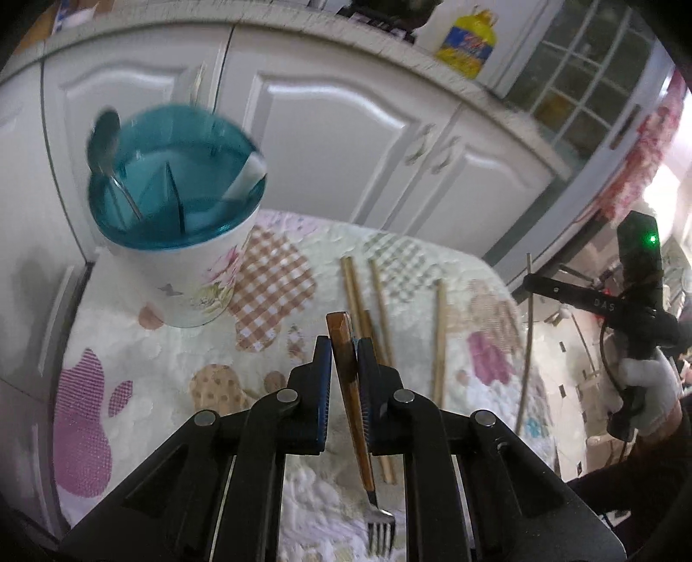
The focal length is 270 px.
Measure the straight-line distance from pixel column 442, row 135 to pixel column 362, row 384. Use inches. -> roughly 22.0 inches
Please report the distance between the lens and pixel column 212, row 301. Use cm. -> roughly 18.2 centimeters
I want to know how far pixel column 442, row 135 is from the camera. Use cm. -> roughly 47.6 centimeters
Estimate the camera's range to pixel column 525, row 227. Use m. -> roughly 0.727 meters
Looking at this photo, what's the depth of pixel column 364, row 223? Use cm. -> roughly 67.2 centimeters
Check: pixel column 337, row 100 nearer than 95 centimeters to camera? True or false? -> true
